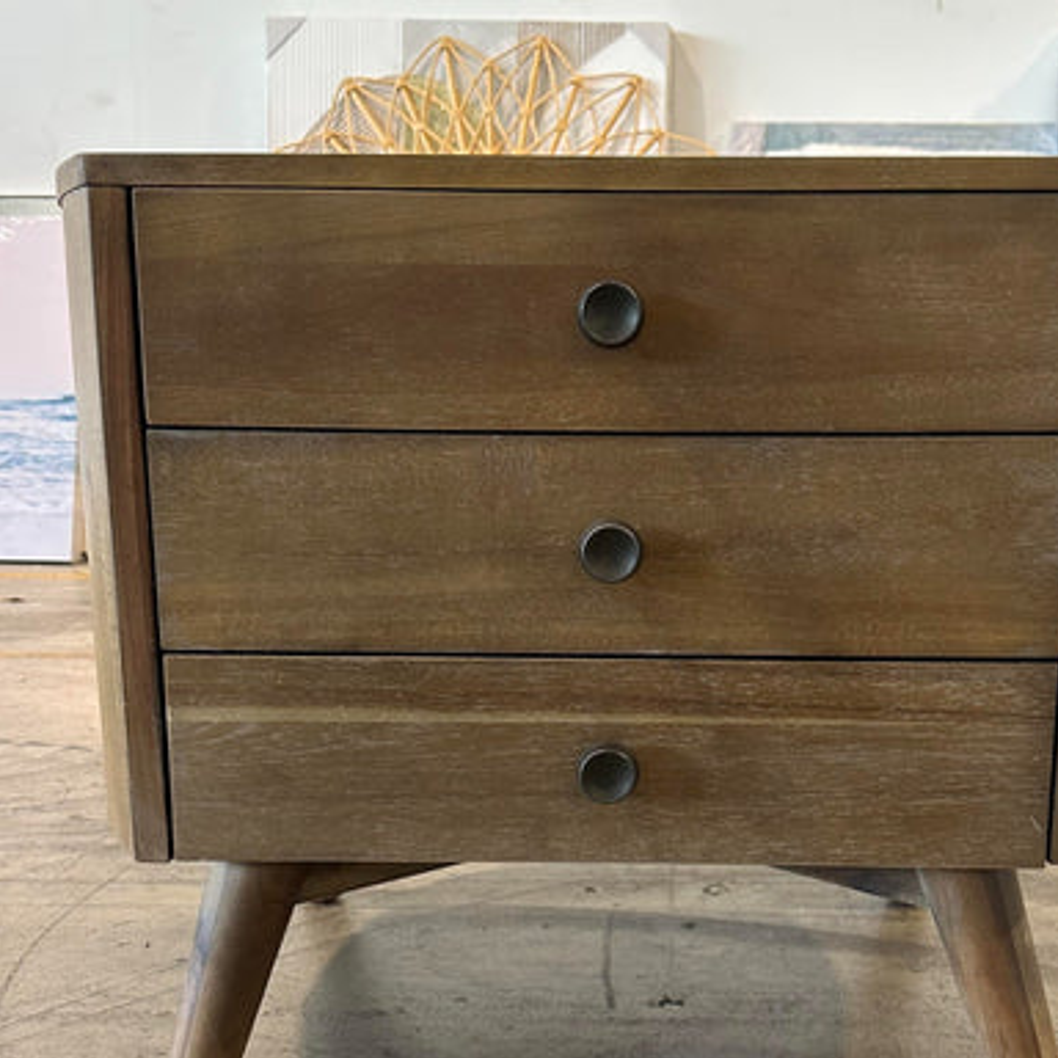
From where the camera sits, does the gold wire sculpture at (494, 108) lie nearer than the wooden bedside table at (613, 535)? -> No
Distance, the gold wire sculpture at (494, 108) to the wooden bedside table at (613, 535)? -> 2195 mm
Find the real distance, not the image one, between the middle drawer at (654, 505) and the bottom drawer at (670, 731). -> 121 mm
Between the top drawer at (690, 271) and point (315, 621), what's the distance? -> 267 mm
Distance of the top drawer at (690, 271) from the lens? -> 1019 mm
